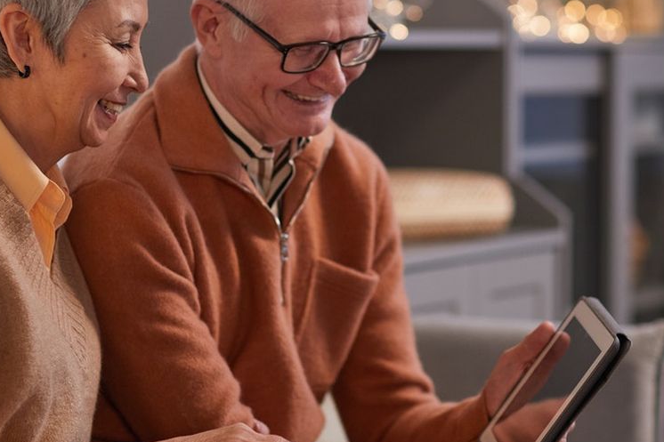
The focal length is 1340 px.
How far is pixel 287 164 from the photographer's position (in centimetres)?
154

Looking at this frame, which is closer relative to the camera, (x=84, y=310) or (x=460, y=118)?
(x=84, y=310)

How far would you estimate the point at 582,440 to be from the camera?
1883 mm

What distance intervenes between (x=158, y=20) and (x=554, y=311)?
1.29 meters

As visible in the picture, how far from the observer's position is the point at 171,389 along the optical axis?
1.35 metres

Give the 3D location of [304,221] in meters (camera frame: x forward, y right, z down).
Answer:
(1.57, -0.03, 0.00)

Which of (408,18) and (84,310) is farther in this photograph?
(408,18)

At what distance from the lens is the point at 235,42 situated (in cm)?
143

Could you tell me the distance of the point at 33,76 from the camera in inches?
46.9

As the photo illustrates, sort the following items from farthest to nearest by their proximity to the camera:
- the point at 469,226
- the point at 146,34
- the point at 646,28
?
the point at 646,28, the point at 469,226, the point at 146,34

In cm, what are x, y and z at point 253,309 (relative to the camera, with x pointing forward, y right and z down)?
(148, -9, 10)

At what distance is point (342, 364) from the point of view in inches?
64.1

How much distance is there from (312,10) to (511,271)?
123 cm

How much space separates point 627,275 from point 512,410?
1610 mm

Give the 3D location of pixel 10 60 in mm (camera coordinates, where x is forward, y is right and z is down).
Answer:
(1177, -283, -142)

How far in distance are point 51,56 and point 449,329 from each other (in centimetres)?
96

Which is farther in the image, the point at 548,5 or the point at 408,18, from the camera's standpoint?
the point at 548,5

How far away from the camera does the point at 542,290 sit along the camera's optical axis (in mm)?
2629

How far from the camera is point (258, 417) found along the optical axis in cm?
148

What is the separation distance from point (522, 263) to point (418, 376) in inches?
36.8

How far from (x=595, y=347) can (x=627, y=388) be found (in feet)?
1.74

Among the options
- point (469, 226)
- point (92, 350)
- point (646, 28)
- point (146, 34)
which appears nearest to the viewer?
point (92, 350)

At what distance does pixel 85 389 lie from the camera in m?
1.24
